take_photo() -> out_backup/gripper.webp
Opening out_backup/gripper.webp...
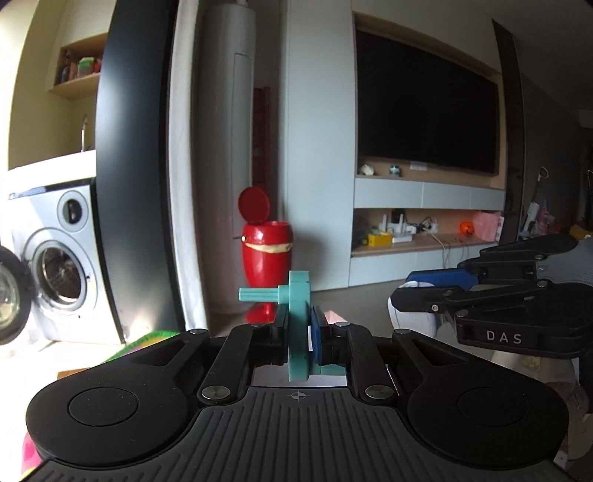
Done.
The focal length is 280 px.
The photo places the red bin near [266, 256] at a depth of 125 cm.
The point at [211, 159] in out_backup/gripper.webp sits 130 cm from the camera.
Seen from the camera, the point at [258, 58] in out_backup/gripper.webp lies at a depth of 156 cm.
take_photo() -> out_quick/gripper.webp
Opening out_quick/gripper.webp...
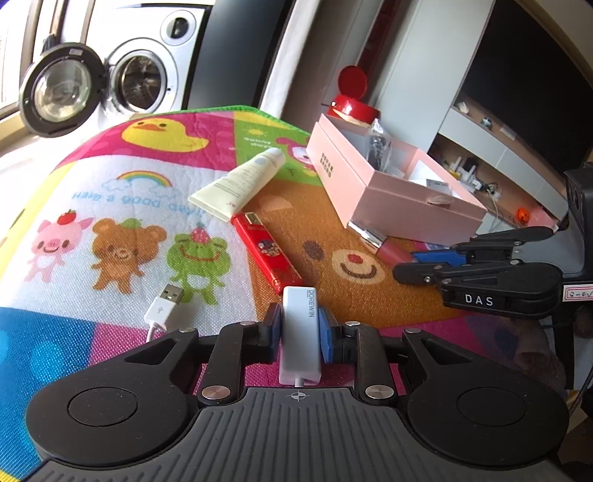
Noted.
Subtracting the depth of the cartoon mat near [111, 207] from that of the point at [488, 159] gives 141 cm.
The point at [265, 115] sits 48 cm from the camera.
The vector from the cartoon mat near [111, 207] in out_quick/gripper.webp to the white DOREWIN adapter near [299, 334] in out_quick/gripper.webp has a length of 18 cm.
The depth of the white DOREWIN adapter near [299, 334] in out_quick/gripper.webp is 13 cm.
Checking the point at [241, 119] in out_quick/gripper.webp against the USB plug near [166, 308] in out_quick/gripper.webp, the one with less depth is the USB plug near [166, 308] in out_quick/gripper.webp.
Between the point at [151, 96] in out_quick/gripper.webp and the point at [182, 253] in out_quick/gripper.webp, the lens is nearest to the point at [182, 253] in out_quick/gripper.webp.
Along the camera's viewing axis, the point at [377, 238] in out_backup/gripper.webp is 201 cm out.
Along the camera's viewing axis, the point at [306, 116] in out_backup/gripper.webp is 155 cm out.
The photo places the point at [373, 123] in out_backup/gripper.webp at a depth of 172 cm.
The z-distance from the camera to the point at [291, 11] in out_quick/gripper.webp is 87 cm.
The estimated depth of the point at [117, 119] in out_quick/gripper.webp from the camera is 116 cm.
